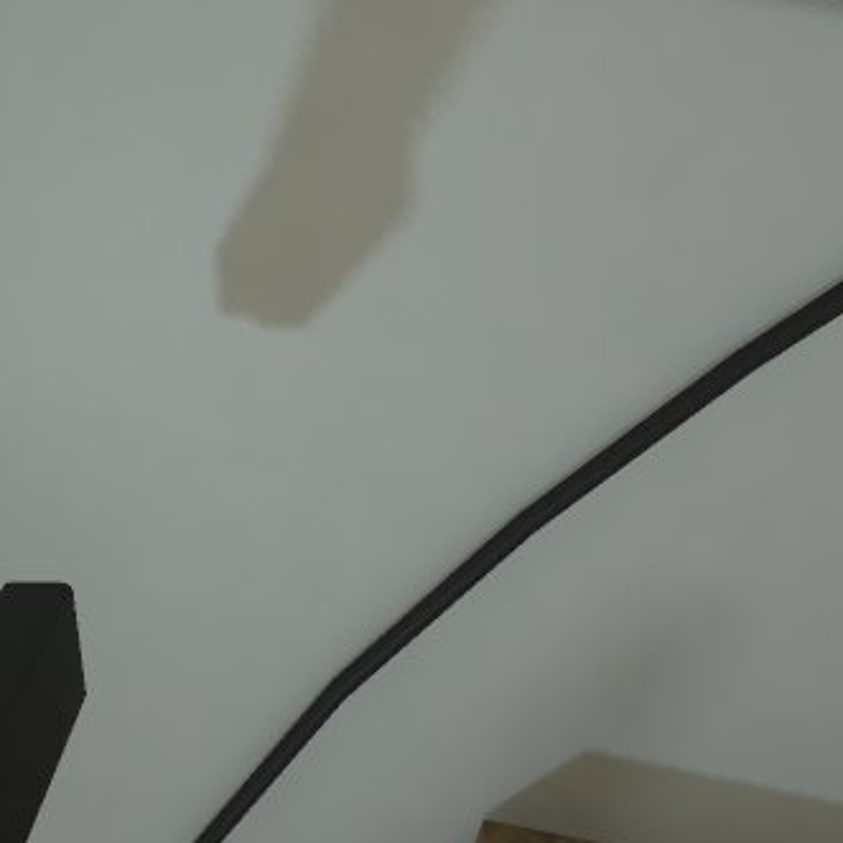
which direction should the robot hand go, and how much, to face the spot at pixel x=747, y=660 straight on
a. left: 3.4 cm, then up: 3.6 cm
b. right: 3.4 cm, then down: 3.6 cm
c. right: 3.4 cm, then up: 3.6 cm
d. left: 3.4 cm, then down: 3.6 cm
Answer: b. right: 3.4 cm, then down: 3.6 cm
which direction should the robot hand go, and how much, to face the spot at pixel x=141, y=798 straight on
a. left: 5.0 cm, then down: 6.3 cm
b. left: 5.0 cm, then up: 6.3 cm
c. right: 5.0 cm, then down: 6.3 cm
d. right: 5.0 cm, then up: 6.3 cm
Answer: a. left: 5.0 cm, then down: 6.3 cm
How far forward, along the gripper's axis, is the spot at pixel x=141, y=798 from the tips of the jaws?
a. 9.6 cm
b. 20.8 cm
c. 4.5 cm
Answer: c. 4.5 cm
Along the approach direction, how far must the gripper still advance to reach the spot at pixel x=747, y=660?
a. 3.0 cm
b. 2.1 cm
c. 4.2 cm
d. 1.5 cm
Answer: c. 4.2 cm
